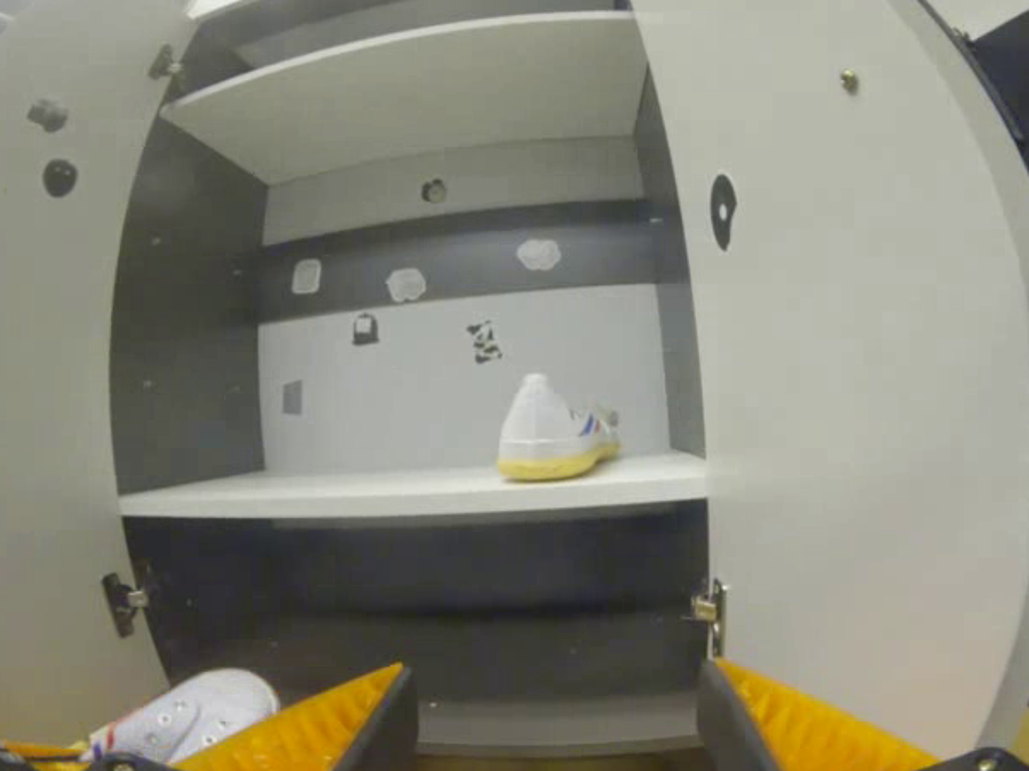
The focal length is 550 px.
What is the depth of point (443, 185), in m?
0.590
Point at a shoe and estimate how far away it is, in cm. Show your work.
Location: (558, 440)
Edges: (507, 417), (597, 462)
Span in the image = sqrt((597 - 507)**2 + (462 - 417)**2) = 101 px
Real span ~ 6.9 cm
Depth = focal length * real span / span in the image = 550 * 6.9 / 101 = 37.6 cm
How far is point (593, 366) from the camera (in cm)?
60.4
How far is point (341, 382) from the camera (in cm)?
61.6
